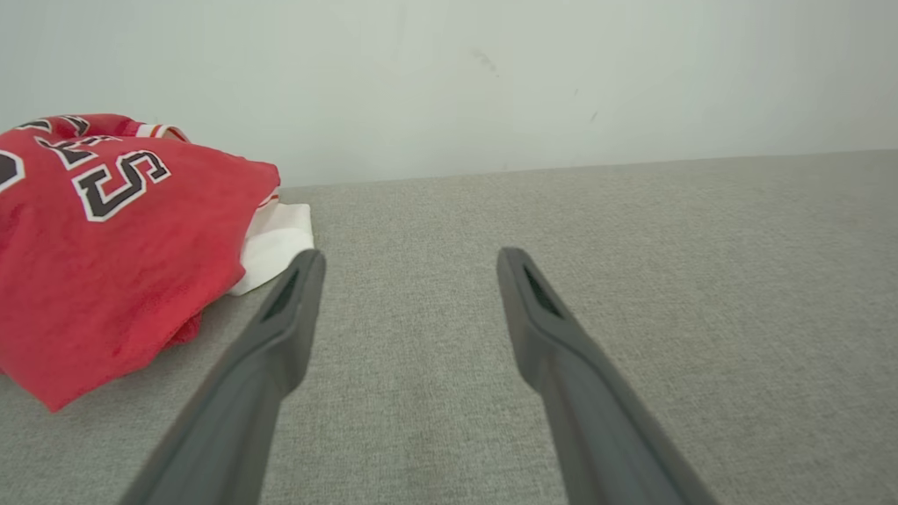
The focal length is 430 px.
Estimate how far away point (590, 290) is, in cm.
26.4
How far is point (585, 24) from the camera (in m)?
0.547
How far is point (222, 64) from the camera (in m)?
0.538
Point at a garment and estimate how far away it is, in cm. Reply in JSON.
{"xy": [102, 262], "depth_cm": 19.3}
